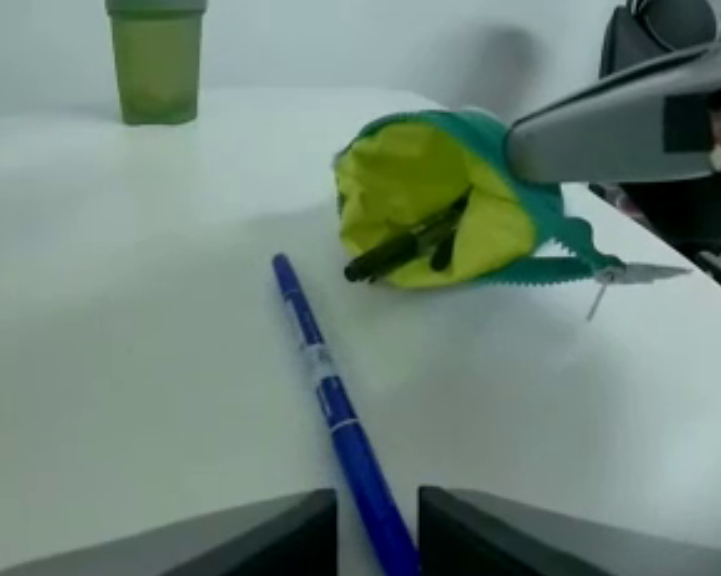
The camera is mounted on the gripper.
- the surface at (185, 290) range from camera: 16.7 centimetres.
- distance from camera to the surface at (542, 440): 13.6 centimetres.
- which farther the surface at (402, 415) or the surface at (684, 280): The surface at (684, 280).
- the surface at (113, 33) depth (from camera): 25.5 centimetres.
